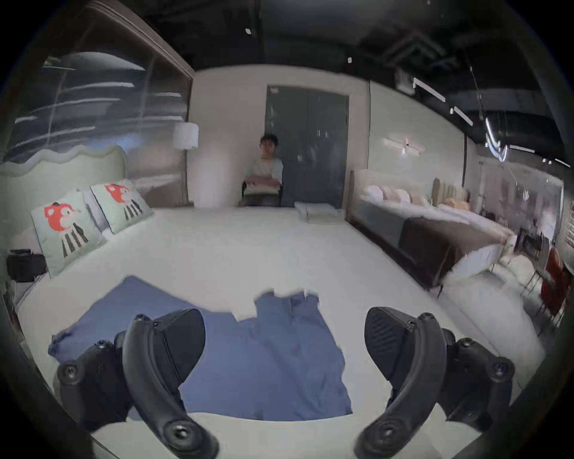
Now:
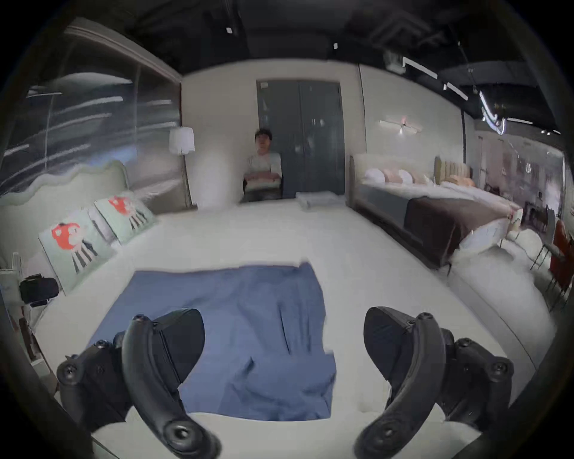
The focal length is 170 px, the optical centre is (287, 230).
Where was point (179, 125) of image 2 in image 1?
[185, 119]
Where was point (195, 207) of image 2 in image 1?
[191, 205]
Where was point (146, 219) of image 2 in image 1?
[141, 211]
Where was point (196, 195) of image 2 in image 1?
[193, 193]
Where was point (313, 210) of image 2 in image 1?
[311, 221]
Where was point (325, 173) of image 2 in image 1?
[324, 185]
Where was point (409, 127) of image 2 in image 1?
[412, 148]
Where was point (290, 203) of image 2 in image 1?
[288, 212]
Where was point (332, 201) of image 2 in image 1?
[331, 214]
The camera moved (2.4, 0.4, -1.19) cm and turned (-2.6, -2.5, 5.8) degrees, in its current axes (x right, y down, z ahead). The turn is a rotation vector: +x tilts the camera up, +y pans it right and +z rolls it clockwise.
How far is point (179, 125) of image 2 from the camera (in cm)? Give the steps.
In image 1: (185, 119)
Lens distortion: too large to triangulate
Depth by eye: about 217.3 cm
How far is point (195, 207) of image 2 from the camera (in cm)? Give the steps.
In image 1: (191, 205)
Lens distortion: too large to triangulate
Depth by eye: about 186.6 cm
